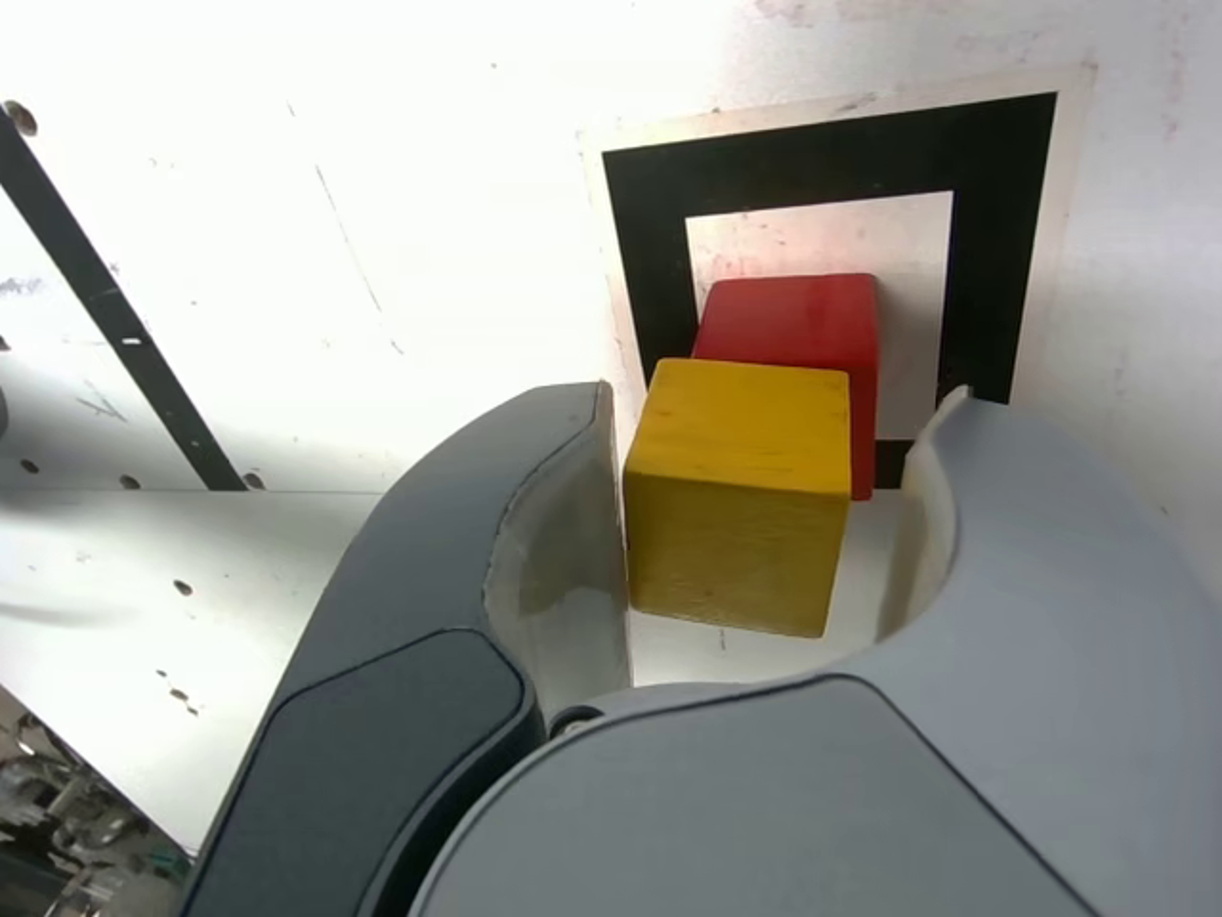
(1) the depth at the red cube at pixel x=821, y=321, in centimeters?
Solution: 17 cm, roughly.
